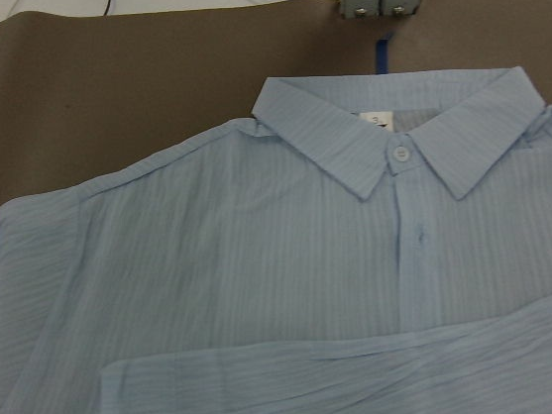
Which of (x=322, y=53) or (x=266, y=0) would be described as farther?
(x=266, y=0)

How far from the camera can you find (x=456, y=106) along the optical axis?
364 millimetres

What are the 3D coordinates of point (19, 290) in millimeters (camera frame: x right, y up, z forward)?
(-187, -61, 329)

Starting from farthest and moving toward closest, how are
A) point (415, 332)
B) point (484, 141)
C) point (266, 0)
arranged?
point (266, 0), point (484, 141), point (415, 332)

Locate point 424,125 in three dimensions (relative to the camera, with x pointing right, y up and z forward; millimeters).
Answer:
(115, 64, 359)

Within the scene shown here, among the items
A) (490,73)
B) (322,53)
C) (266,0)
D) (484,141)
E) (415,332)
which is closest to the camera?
(415,332)

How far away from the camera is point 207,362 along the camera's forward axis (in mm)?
294

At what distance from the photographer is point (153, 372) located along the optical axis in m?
0.293

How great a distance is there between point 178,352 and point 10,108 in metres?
0.285

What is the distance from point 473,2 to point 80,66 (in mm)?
367

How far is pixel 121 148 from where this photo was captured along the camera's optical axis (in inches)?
15.02

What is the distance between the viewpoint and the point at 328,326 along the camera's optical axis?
297 millimetres

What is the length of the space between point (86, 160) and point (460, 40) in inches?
13.15

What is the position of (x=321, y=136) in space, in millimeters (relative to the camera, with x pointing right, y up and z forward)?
(36, 56, 364)

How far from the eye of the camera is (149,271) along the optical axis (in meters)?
0.327

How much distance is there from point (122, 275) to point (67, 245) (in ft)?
0.176

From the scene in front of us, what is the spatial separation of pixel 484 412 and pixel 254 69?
310 millimetres

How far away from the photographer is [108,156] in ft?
1.241

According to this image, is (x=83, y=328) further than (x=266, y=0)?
No

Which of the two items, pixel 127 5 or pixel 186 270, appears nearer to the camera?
pixel 186 270

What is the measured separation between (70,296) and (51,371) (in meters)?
0.051

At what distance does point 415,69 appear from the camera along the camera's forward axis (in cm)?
38.6

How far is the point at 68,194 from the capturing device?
364 mm
